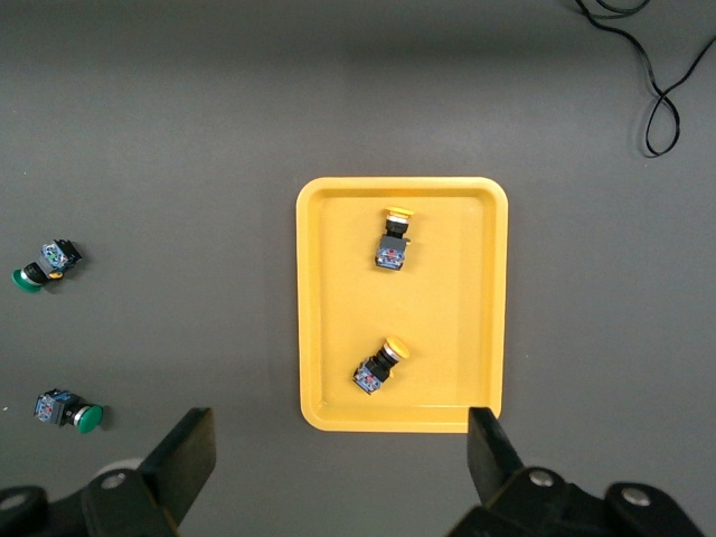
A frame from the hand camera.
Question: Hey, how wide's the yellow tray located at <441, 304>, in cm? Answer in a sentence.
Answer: The true width of the yellow tray located at <441, 304> is 26.2 cm.

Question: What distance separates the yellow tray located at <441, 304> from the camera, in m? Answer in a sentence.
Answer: The depth of the yellow tray located at <441, 304> is 0.579 m.

